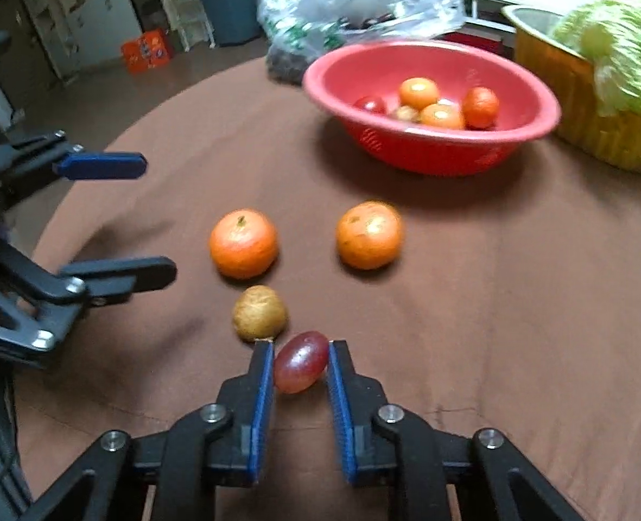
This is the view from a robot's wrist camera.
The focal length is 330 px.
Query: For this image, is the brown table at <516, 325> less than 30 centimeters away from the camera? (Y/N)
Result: Y
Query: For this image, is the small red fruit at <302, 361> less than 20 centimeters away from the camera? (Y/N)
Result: Y
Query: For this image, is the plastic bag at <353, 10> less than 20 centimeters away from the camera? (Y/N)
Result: N
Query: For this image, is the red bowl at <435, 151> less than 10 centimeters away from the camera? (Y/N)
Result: N
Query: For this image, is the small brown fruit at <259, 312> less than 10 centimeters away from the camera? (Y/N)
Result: N
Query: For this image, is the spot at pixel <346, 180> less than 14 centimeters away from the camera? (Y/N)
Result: N
